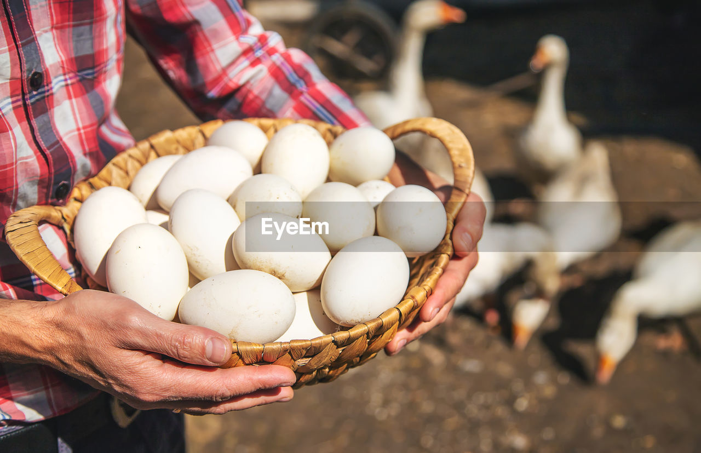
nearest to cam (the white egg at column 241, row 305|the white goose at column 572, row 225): The white egg.
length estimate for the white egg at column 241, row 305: 8.6 centimetres.
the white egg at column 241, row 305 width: 5.3 centimetres.
